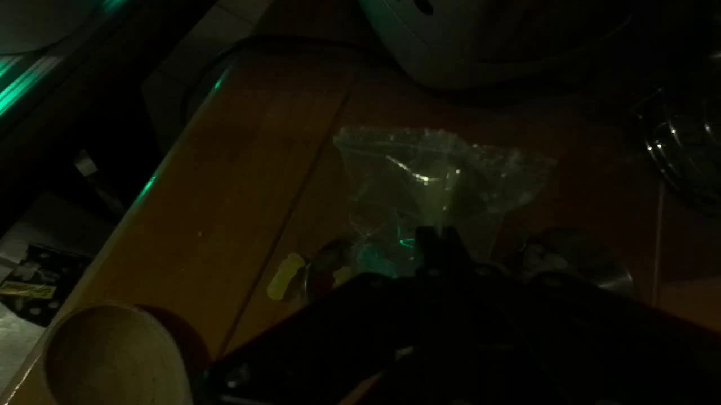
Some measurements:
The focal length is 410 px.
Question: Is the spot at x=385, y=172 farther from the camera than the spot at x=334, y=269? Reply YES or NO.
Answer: NO.

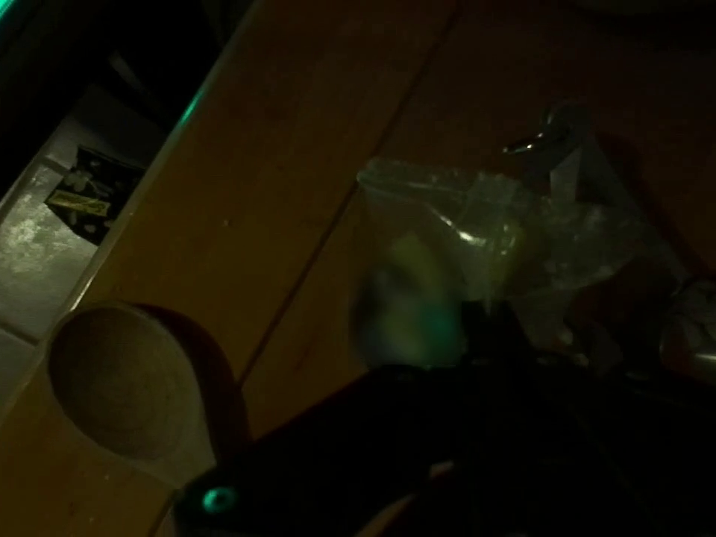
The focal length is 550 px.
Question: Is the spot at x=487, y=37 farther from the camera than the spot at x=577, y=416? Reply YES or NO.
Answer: YES.

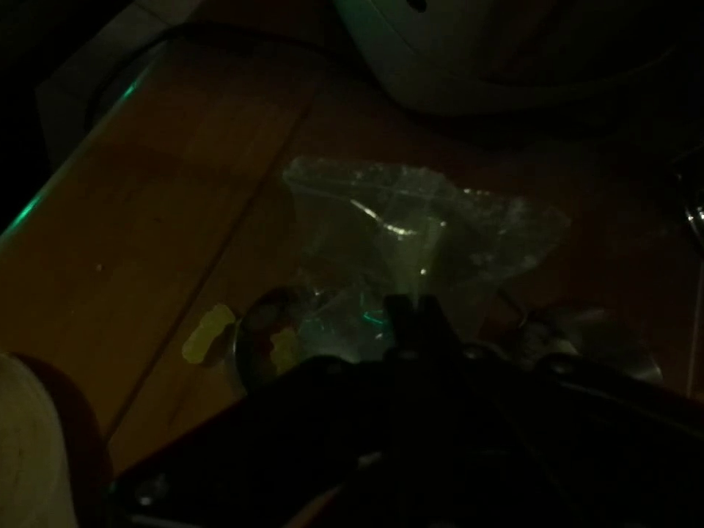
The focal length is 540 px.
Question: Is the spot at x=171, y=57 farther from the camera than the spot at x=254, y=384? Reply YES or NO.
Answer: YES.

